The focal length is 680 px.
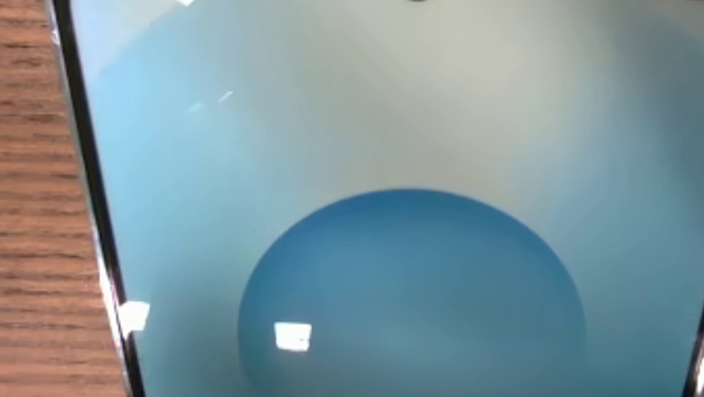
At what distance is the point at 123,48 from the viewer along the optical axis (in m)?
0.072

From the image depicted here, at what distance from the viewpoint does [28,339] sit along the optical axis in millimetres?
101

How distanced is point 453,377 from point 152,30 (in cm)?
5.2

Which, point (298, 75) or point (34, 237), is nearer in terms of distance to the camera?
point (298, 75)

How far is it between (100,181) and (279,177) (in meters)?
0.020

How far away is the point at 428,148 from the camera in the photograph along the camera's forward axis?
7.2 centimetres

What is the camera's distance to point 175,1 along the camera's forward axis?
6.9cm

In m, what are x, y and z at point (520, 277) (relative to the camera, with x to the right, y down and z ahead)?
(0.019, 0.009, 0.076)

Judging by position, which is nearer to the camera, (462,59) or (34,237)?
(462,59)

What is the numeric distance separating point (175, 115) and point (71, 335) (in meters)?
0.045

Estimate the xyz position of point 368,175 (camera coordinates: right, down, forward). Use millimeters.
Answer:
(2, -2, 74)

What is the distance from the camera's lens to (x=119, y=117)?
0.244 ft

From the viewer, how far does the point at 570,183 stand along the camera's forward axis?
7.2 centimetres

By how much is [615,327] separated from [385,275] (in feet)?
0.092

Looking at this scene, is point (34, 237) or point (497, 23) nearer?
point (497, 23)

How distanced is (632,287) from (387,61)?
3.8cm

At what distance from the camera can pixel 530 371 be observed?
80 mm

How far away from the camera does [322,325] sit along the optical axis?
0.081 meters

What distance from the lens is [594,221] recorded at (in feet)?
0.239

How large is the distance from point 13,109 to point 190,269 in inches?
1.22

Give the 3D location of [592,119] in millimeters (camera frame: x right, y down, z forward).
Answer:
(25, -8, 69)
